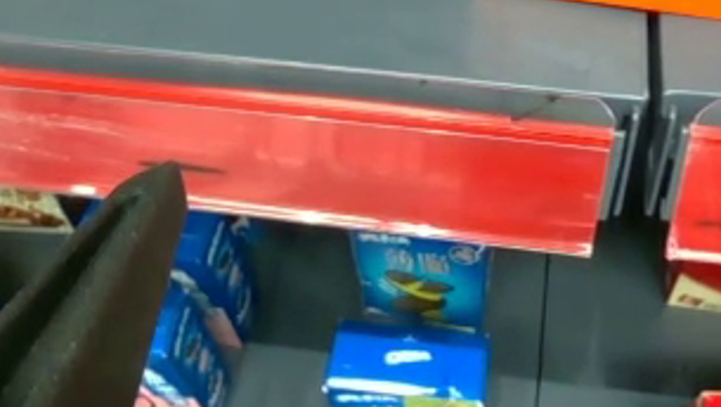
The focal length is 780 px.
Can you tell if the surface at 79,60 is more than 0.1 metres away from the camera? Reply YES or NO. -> YES.
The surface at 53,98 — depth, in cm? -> 24.9 centimetres from the camera.
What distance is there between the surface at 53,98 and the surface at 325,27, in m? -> Around 0.087 metres, point to point.
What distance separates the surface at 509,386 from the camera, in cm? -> Around 58.3 centimetres.
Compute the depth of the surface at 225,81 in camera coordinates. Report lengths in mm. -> That's 241 millimetres.
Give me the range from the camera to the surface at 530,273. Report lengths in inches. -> It's about 24.9 inches away.
